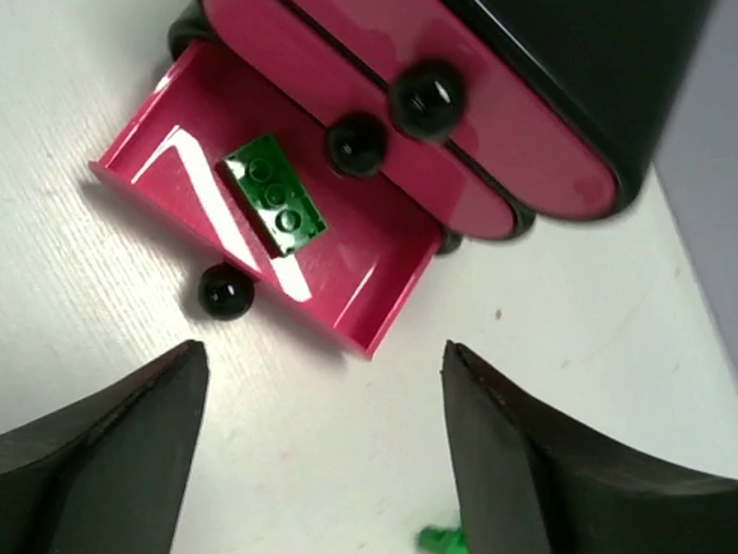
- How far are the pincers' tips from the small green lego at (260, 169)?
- 20.1cm
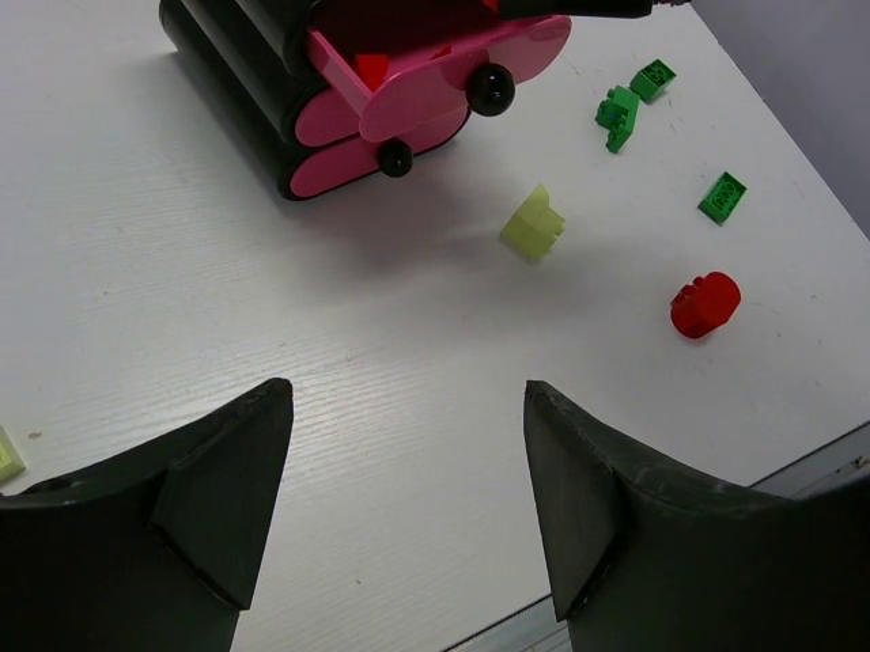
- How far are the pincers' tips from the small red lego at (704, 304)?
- 41.1cm
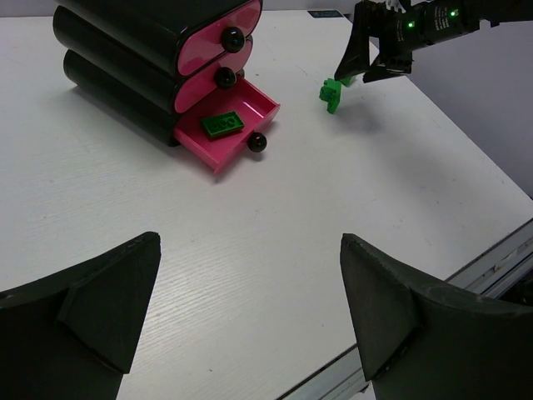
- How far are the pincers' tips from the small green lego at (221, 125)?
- 38.2cm
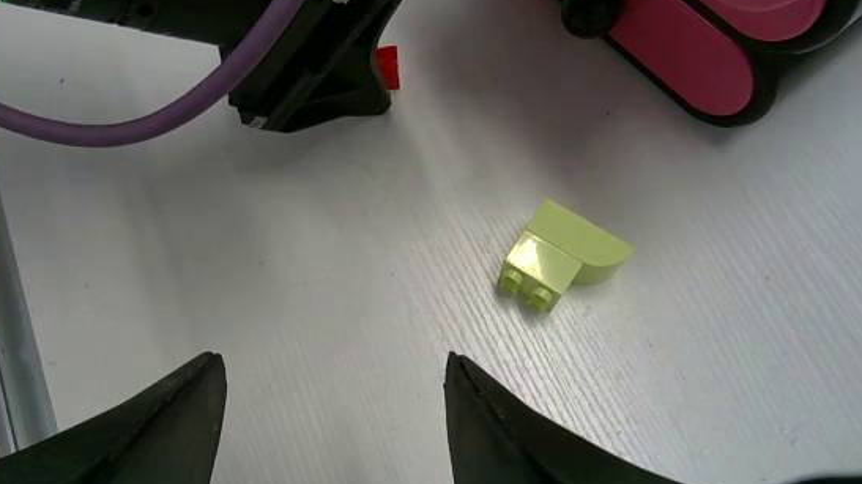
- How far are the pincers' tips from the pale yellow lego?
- 17.6cm
